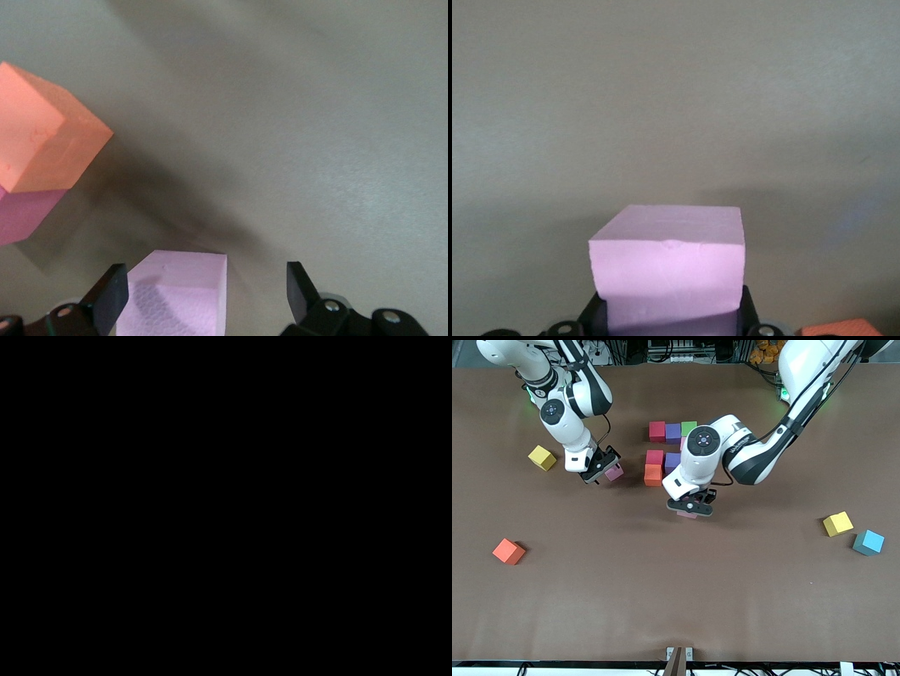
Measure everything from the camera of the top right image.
[INFO] depth of the spot at pixel x=688, y=150: 283 mm
[INFO] depth of the pink block near x=668, y=271: 129 mm
[INFO] depth of the spot at pixel x=614, y=260: 131 mm
[INFO] depth of the spot at pixel x=563, y=82: 279 mm
[INFO] depth of the spot at pixel x=621, y=158: 283 mm
[INFO] depth of the spot at pixel x=556, y=58: 278 mm
[INFO] the spot at pixel x=537, y=306 to the spot at pixel x=736, y=255 depth separation: 168 mm
[INFO] est. distance the spot at pixel x=537, y=306 to the spot at pixel x=621, y=158: 153 mm
